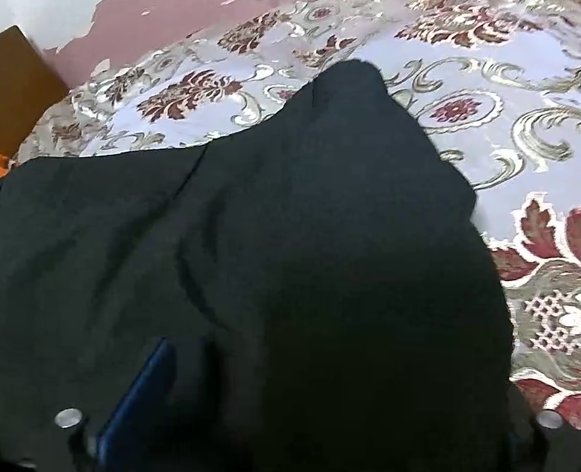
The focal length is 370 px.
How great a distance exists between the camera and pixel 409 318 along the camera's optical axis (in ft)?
0.379

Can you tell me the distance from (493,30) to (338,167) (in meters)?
0.349

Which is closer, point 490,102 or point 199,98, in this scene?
point 490,102

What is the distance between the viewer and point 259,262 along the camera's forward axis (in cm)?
16.0

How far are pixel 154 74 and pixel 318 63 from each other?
1.758 ft

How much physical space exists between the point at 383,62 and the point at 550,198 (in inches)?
11.17

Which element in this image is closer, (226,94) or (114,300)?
(114,300)

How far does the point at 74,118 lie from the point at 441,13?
115.9 centimetres

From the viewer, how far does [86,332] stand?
0.149 metres

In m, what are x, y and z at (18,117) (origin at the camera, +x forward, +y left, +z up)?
(1.091, 1.029, 0.449)

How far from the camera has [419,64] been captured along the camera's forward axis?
0.363m

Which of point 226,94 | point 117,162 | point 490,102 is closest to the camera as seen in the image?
point 117,162

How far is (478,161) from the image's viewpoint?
0.813ft

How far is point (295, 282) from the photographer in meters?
0.147

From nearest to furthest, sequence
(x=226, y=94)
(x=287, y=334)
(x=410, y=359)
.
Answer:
(x=410, y=359)
(x=287, y=334)
(x=226, y=94)

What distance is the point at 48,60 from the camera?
1284 millimetres

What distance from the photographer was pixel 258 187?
19.4 cm

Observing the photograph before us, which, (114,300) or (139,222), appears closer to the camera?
(114,300)

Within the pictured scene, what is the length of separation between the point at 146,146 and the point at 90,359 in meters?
0.385

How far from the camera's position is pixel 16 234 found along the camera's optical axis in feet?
0.586

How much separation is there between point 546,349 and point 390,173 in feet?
0.392

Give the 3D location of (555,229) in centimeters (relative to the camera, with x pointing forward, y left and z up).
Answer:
(18.7, -16.1, 0.4)

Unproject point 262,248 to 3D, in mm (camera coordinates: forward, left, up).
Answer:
(165, 12, -5)
